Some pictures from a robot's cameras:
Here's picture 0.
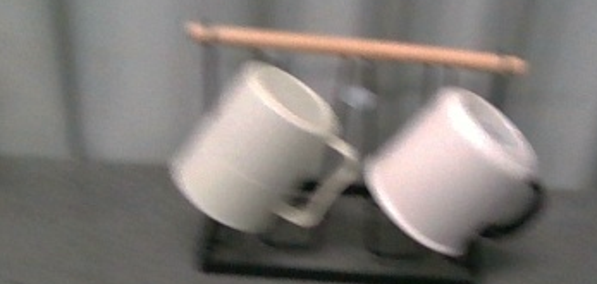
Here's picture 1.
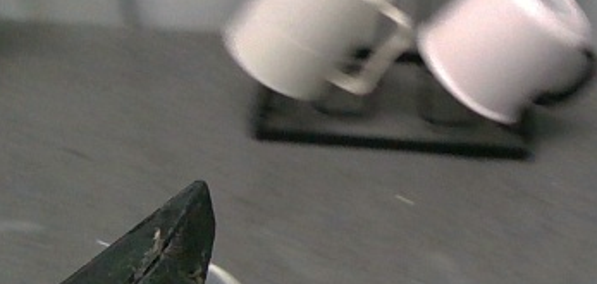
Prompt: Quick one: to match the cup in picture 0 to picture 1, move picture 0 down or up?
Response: Up

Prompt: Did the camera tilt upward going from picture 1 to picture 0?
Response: Yes

